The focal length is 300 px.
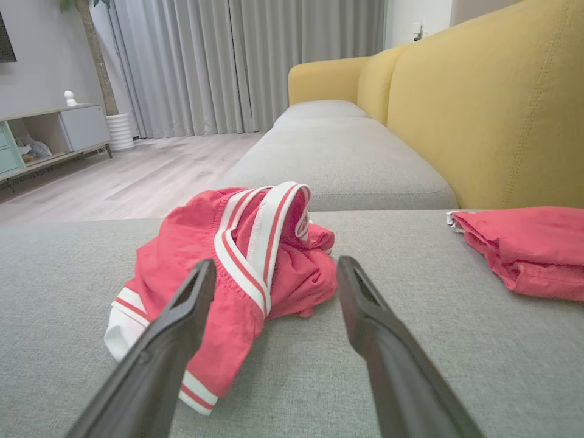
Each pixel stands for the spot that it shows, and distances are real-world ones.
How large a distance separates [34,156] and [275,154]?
2.382 metres

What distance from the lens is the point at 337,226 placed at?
387 millimetres

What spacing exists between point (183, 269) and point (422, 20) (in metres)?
2.350

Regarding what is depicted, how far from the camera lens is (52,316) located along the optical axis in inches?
9.63

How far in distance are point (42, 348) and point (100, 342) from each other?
4.7 centimetres

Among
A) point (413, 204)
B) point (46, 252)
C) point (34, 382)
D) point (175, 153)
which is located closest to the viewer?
point (34, 382)

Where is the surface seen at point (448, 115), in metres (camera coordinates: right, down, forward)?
(0.381, -0.251, 0.771)

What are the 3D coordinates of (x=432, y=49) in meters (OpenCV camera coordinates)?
(0.425, -0.512, 0.962)

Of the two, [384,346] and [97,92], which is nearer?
[384,346]

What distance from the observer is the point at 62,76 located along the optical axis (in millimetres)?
2668

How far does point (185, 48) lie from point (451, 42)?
3395mm

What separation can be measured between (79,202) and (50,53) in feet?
5.949

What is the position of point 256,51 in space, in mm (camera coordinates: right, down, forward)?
(-394, -1833, 3394)

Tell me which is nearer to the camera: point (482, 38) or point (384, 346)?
point (384, 346)

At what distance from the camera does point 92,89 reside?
3049 millimetres

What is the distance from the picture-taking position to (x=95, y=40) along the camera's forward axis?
2.860 m

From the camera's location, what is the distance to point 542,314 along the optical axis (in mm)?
232

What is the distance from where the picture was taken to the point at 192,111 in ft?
12.093

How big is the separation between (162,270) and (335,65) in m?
2.849

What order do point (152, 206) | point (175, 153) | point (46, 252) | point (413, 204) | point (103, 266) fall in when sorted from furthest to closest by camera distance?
point (175, 153), point (152, 206), point (413, 204), point (46, 252), point (103, 266)

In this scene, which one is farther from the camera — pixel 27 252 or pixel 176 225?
pixel 27 252

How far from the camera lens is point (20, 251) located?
373 millimetres

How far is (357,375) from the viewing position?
188mm
